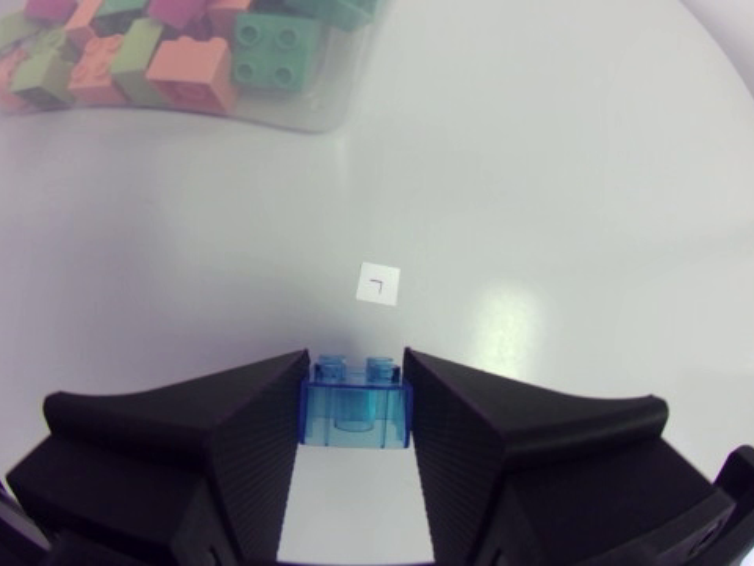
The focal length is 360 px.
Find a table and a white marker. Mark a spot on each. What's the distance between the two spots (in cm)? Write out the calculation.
Table: at (581, 236), depth ≈ 15.3 cm
White marker: at (376, 283), depth ≈ 14.1 cm
Gap across the image ≈ 10.6 cm
Depth gap = 15.3 - 14.1 = 1.2 cm
Total distance = √(gap across the image² + depth gap²) = √(10.6² + 1.2²) = 10.7 cm
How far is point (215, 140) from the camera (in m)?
0.141
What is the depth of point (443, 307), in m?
0.142
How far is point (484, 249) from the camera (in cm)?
14.7
